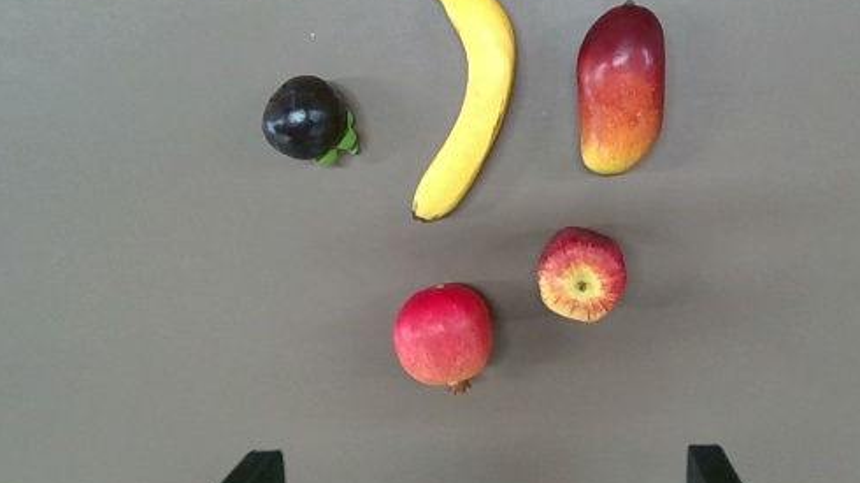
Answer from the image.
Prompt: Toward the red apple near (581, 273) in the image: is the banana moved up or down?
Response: down

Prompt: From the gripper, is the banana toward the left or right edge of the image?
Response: left

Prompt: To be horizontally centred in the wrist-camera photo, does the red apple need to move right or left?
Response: left

